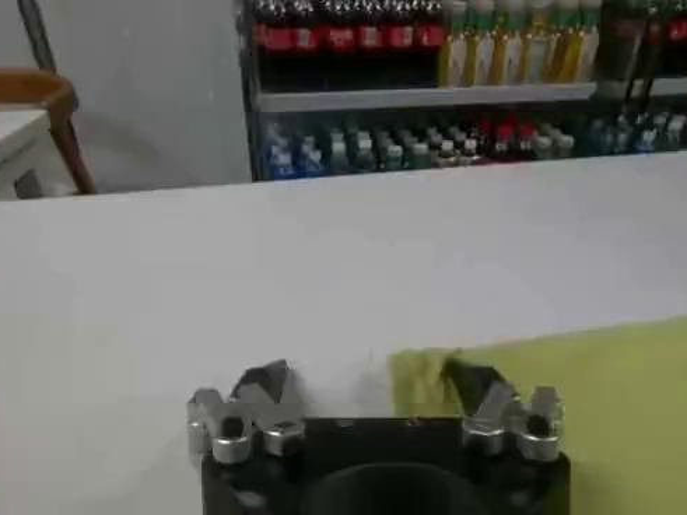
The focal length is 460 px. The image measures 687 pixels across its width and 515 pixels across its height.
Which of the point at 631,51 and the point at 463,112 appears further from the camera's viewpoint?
the point at 463,112

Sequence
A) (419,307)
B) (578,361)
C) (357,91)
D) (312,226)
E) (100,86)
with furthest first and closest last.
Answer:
(100,86) → (357,91) → (312,226) → (419,307) → (578,361)

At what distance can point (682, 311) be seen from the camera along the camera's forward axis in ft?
0.874

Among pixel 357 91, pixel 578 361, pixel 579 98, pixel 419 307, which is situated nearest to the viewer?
pixel 578 361

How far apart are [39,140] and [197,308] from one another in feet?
2.000

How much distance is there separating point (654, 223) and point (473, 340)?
0.226 metres

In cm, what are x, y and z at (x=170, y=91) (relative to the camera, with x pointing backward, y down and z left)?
(-155.9, -56.0, 58.7)

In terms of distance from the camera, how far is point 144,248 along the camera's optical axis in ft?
1.099

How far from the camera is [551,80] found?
121.3cm

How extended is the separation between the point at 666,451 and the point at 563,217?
0.222 meters

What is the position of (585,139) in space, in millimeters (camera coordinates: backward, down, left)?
(-1301, -334, -683)

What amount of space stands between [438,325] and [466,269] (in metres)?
0.066

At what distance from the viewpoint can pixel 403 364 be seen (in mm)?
228

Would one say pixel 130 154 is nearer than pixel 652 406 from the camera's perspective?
No

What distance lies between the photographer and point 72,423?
0.201m

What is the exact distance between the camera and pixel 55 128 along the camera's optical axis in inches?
41.89

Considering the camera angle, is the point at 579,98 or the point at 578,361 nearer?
the point at 578,361

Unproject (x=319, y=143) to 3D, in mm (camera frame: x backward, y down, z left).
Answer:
(-1254, -308, 65)

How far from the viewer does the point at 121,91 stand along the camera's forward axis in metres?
1.539

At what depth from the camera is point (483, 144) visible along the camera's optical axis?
50.12 inches

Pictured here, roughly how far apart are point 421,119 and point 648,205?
105.6 centimetres

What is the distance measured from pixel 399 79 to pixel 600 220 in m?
0.882

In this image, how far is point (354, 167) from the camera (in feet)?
3.956
